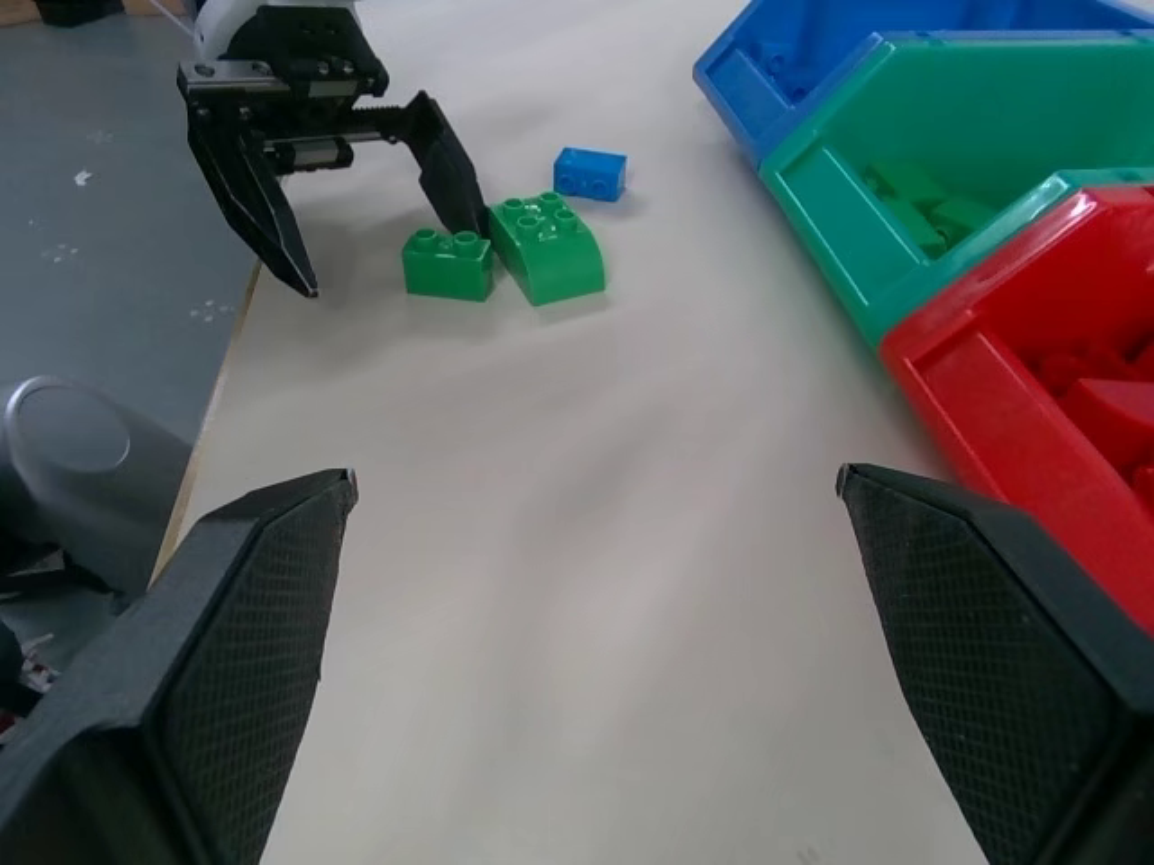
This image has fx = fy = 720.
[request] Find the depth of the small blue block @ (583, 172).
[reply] Relative to the camera, the small blue block @ (583, 172) sits at a depth of 324 millimeters.
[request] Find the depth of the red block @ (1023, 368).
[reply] Relative to the camera, the red block @ (1023, 368) sits at a depth of 184 millimeters.
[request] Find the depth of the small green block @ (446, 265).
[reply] Relative to the camera, the small green block @ (446, 265) sits at a depth of 266 millimeters.
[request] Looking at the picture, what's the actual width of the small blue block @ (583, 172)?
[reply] To grasp the small blue block @ (583, 172), the gripper must open about 21 millimeters.
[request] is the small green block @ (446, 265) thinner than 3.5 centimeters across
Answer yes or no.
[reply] yes
